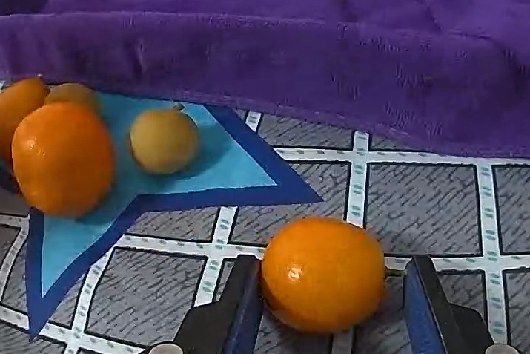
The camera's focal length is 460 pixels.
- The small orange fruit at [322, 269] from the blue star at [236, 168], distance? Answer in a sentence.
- The estimated distance from the blue star at [236, 168] to the small orange fruit at [322, 269] is 6.7 cm.
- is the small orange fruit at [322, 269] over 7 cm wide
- nope
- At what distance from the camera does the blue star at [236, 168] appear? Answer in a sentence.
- Looking through the camera, the blue star at [236, 168] is about 16.0 cm away.
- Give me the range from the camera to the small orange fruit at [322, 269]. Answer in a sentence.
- In this image, the depth of the small orange fruit at [322, 269] is roughly 10.6 cm.
